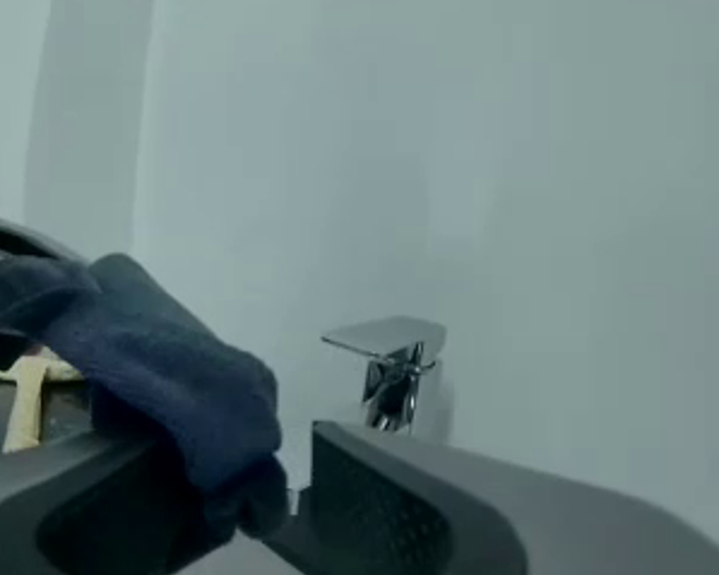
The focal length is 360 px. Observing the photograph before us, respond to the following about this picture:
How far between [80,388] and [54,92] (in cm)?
47.0

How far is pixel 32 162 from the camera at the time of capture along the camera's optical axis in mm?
385

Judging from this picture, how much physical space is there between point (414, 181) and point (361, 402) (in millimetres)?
184

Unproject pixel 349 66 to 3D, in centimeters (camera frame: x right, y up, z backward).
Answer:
(0.0, 21.8, -32.8)

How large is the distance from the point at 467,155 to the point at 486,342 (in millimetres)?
147

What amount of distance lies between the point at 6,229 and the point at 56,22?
54.3cm

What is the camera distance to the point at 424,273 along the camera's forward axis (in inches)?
12.36

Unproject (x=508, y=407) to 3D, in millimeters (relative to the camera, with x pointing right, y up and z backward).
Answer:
(118, -93, -287)

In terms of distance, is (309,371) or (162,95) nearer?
(309,371)

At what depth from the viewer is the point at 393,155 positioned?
0.318 m

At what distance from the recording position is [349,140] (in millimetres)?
337

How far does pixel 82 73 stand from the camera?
418 millimetres

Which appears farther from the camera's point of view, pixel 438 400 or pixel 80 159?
pixel 80 159

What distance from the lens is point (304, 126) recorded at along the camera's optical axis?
36.1 centimetres

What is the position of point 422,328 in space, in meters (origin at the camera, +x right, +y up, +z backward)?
(0.042, -0.027, -0.252)

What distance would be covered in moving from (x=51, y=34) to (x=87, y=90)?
4.57 inches

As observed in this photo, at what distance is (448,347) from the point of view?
0.308 metres

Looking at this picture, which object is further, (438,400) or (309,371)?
(309,371)

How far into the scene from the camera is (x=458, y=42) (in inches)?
10.93

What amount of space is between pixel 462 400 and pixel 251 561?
0.212 m

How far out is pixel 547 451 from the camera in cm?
27.3
